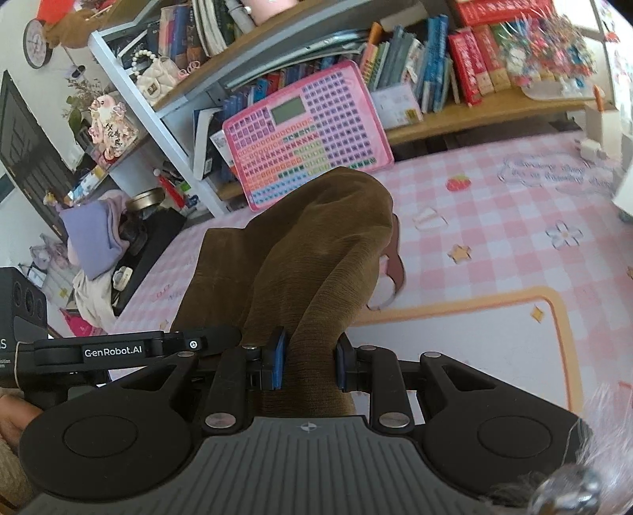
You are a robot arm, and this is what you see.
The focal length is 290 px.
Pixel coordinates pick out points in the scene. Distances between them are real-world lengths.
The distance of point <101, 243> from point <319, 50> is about 0.72 metres.
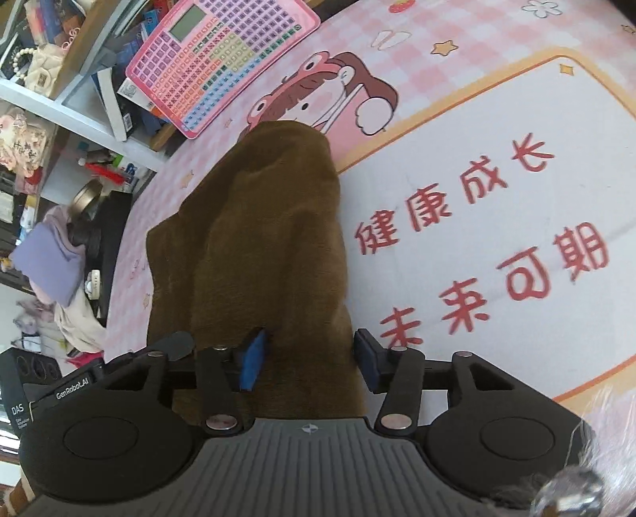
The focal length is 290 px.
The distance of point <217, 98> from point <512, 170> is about 0.46 metres.
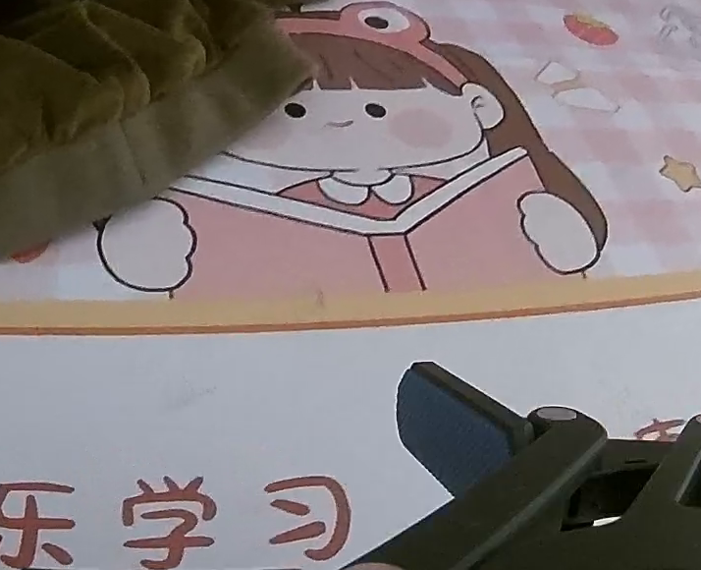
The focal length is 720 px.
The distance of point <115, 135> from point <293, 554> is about 0.15 metres.
